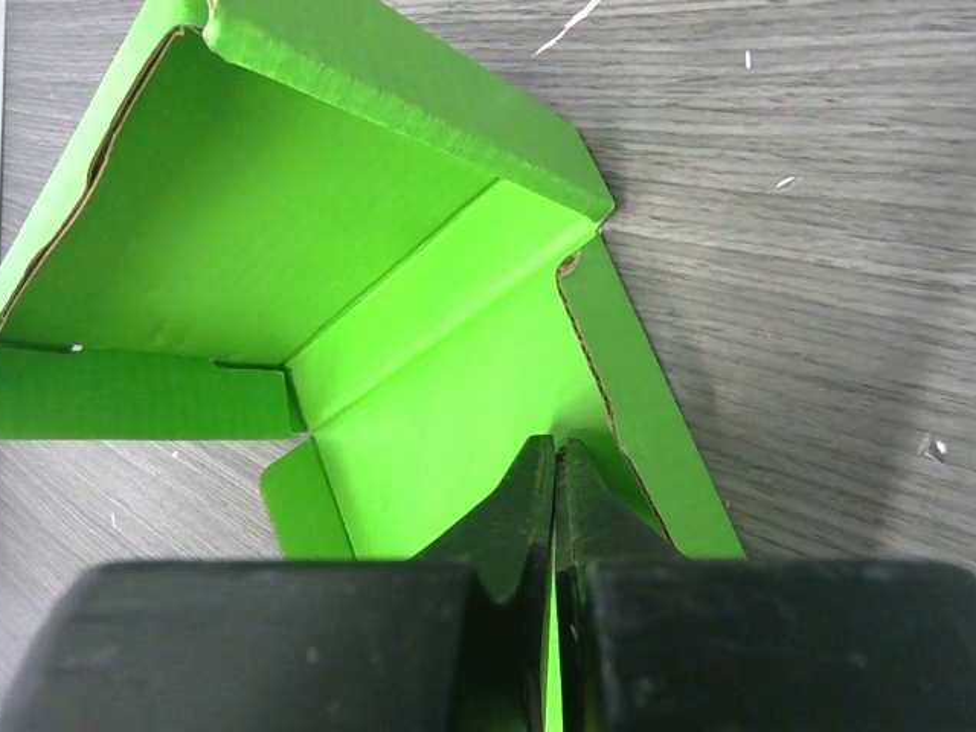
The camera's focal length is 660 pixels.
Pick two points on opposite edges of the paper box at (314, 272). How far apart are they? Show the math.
Actual size: about 11.0 cm
Edges: (52, 176), (675, 405)
Apparent size = sqrt((675 - 52)^2 + (405 - 176)^2) = 664 px
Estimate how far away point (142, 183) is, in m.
0.11
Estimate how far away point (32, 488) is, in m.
0.30
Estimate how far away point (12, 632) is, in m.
0.34
